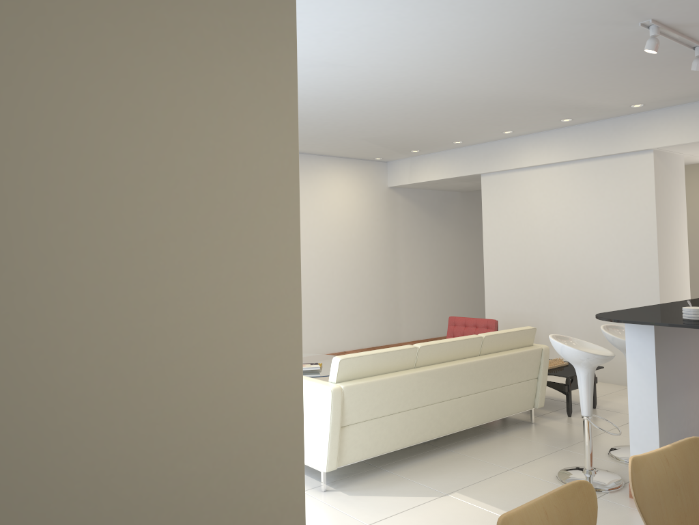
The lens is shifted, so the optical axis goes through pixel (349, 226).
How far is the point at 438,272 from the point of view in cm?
1102

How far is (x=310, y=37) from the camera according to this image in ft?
14.2

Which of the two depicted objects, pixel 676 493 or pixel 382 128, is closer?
pixel 676 493

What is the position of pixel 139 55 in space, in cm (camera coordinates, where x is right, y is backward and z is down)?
(-63, -180, -51)

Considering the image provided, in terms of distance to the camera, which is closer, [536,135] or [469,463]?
[469,463]

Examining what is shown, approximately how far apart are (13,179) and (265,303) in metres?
0.84

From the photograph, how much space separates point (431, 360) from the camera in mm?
4806

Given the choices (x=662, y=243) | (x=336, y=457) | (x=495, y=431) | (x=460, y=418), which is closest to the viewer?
(x=336, y=457)

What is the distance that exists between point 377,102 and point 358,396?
3201 millimetres

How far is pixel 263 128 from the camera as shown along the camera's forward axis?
2.06 metres

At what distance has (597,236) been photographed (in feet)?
24.5

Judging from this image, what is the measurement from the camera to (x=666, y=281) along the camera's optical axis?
23.0ft

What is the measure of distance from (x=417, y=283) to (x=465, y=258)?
137 cm

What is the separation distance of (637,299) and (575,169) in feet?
5.78

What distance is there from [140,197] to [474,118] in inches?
230

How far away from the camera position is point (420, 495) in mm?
4081

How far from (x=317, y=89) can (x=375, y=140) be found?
2728mm

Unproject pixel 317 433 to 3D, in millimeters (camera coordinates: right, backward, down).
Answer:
(-225, -4195, 1430)

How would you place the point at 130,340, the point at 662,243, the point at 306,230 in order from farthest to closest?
the point at 306,230, the point at 662,243, the point at 130,340

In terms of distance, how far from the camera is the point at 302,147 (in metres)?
8.82

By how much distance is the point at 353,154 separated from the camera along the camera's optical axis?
375 inches

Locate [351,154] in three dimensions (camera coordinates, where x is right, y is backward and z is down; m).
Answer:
(0.04, -9.46, -1.14)

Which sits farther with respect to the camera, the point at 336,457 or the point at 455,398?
the point at 455,398
